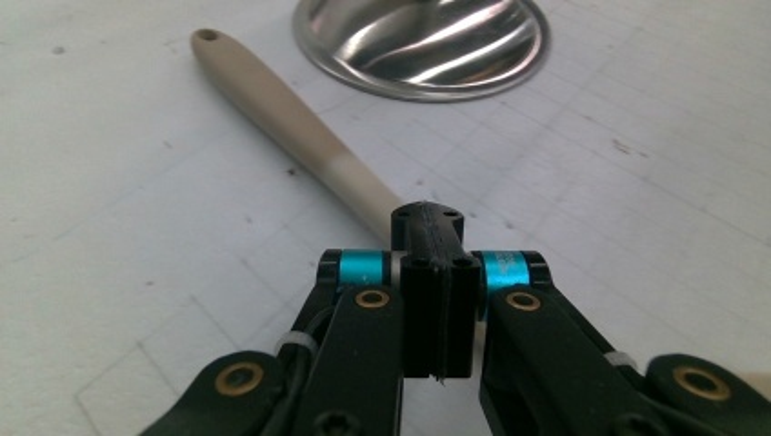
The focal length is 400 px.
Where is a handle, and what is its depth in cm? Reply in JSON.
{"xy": [300, 137], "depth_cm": 16.2}
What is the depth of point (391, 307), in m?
0.062
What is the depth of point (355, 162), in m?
0.157
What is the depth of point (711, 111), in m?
0.194
